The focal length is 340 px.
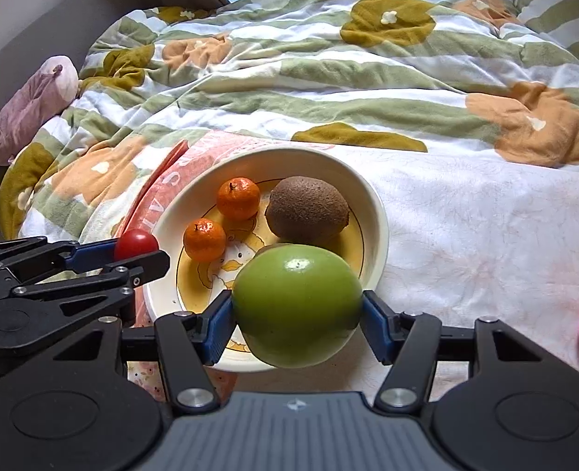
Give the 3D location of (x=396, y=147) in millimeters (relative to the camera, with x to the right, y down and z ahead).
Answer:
(178, -145, 546)

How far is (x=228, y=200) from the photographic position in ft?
0.959

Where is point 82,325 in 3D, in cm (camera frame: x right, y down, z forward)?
(-9.0, 4.0, 12.8)

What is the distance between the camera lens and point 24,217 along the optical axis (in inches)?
28.03

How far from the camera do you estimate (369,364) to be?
0.221 meters

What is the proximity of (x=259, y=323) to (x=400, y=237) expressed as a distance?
179mm

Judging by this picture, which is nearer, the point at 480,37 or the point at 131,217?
the point at 131,217

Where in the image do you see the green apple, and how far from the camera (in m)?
[297,305], 0.116 m

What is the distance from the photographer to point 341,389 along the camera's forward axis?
0.217 metres

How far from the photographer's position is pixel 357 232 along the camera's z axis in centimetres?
26.9

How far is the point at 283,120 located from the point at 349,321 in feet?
2.083

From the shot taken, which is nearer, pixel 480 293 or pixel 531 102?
pixel 480 293

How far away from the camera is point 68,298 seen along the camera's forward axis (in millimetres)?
142

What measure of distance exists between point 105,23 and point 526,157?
59.04 inches

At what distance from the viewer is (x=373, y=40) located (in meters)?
0.727

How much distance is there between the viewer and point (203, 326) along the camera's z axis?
0.104 metres

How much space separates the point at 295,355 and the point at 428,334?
5.3cm

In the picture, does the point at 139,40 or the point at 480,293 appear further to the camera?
the point at 139,40

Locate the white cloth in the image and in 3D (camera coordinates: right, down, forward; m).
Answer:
[476,227], at (0.151, -0.005, 0.252)
